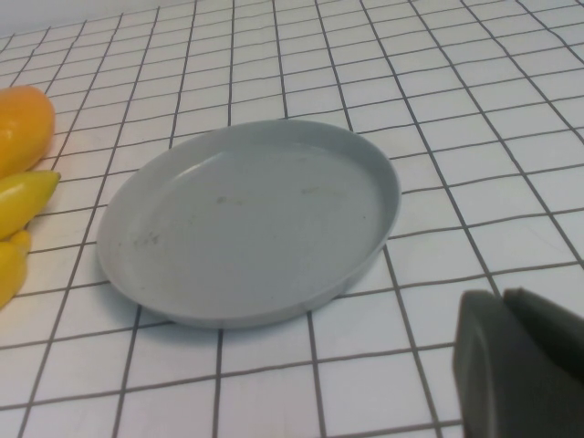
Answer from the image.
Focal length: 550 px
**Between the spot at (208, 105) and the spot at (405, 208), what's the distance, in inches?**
They're about 9.0 inches apart.

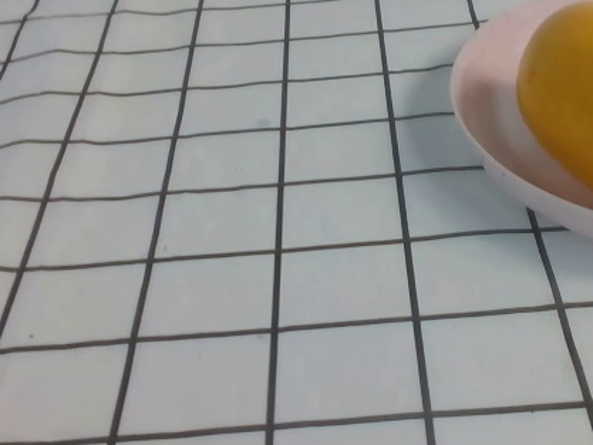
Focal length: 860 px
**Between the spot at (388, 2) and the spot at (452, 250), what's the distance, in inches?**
They're about 7.8 inches apart.

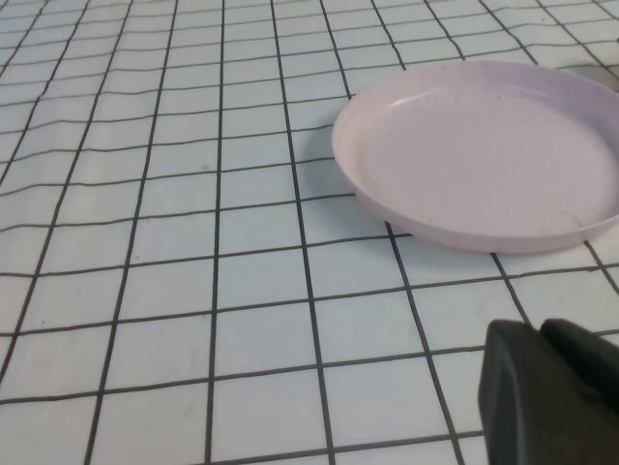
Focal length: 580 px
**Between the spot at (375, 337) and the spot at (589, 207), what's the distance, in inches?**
They're about 5.7 inches apart.

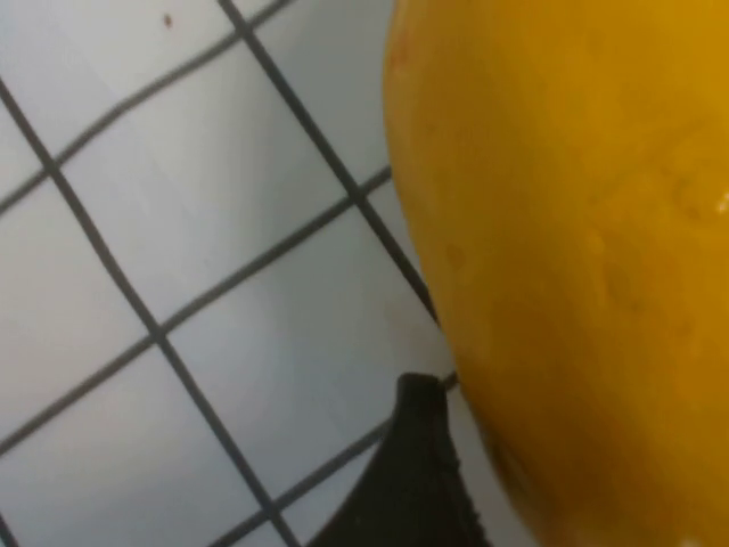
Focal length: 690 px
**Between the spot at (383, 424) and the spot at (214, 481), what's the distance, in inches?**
They're about 1.4 inches apart.

